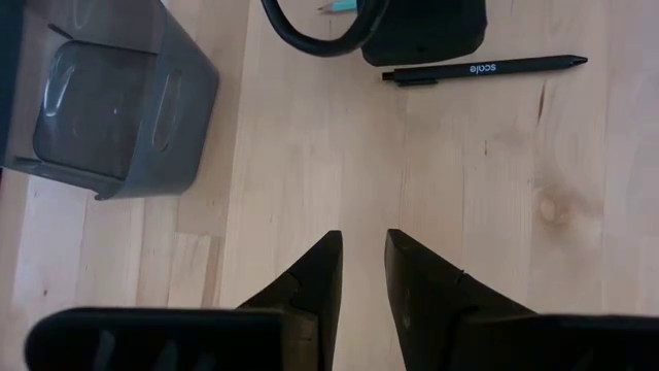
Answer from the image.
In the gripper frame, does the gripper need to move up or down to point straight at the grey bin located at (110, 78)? up
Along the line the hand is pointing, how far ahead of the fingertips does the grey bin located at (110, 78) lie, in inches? about 9.1 in
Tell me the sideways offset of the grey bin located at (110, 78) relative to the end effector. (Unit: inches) left: 8.7 in
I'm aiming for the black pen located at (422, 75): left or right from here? right
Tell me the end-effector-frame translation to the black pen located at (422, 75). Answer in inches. right: 2.3 in, then up: 2.0 in, then forward: 6.9 in
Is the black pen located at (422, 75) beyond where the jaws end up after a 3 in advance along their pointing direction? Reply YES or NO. YES
